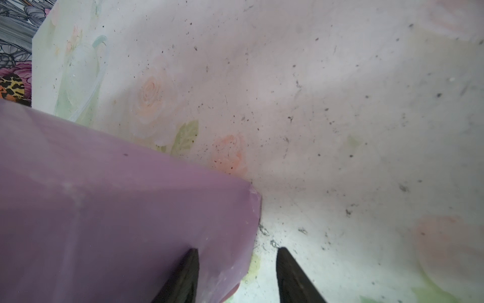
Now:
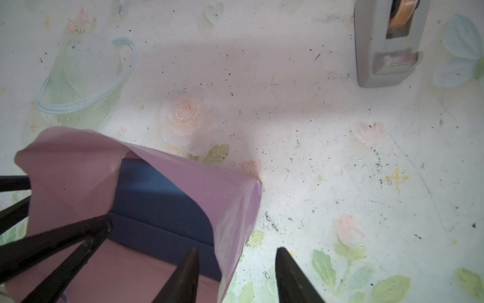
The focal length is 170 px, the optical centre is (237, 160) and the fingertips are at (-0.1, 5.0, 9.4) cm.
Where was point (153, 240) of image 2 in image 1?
out of view
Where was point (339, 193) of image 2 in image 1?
[406, 166]
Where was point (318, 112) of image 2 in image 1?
[328, 18]
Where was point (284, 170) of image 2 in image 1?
[280, 140]
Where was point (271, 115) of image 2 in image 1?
[249, 56]
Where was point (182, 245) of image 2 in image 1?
out of view
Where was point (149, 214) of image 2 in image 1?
out of view
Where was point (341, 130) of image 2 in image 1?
[388, 31]
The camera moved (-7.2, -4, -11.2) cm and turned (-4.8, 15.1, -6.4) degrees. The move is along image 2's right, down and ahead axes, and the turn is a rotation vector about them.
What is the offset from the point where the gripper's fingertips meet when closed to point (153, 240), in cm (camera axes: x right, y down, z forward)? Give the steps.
Match in image 1: out of view, so can't triangulate
Depth ≈ 15.6 cm
Right of the camera ≈ -7.7 cm
Down from the camera ≈ 6.8 cm
Offset = (right, down, depth) − fingertips = (-7.7, 6.8, 15.6) − (-0.1, 5.0, 9.4) = (-7.6, 1.8, 6.2) cm
Is that point where the fingertips would close? no
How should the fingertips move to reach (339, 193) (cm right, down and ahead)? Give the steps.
Match in image 1: (406, 166)
Lens distortion: small, but non-square pixels can throw off triangulation
Depth ≈ 24.3 cm
Right of the camera ≈ 14.7 cm
Down from the camera ≈ 4.4 cm
Offset = (right, down, depth) − fingertips = (14.7, 4.4, 24.3) − (-0.1, 5.0, 9.4) = (14.8, -0.6, 14.9) cm
Is that point where the fingertips would close? no
